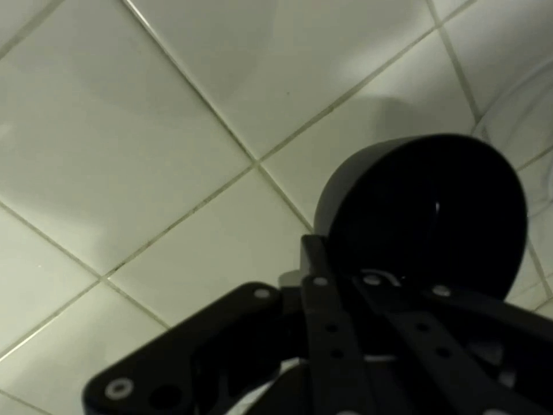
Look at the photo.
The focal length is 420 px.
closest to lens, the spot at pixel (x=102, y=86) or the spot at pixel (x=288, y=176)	spot at pixel (x=102, y=86)
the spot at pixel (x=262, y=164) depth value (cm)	23
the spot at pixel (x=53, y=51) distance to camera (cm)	18
